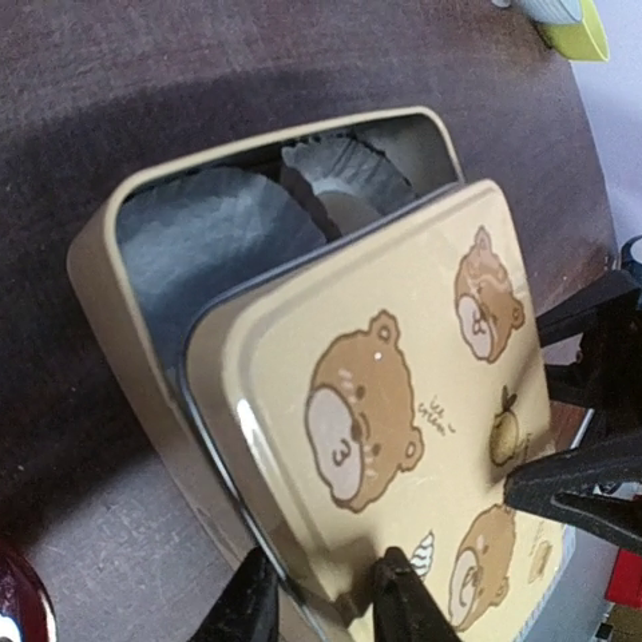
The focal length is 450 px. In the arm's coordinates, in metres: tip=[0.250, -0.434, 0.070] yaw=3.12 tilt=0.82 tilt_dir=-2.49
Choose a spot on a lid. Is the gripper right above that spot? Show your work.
Lid: pixel (376, 380)
Going straight down, the gripper lands at: (325, 567)
Gap right in the image ≈ 0.006 m
Gap up in the image ≈ 0.043 m
Image right, in the arm's axes = (cos(yaw), sin(yaw)) = (cos(3.12), sin(3.12)) = (-1.000, 0.022)
Image up, in the arm's axes = (-sin(yaw), cos(yaw)) = (-0.022, -1.000)
Move = gap right · image right + gap up · image up = 0.006 · (-1.000, 0.022) + 0.043 · (-0.022, -1.000) = (-0.007, -0.043) m
New position = tip + move = (0.250, -0.434) + (-0.007, -0.043) = (0.243, -0.477) m
Length of the move = √((-0.007)² + (-0.043)²) = 0.044 m
Lined up (within 0.02 m)? 0.044 ≥ 0.02, so no
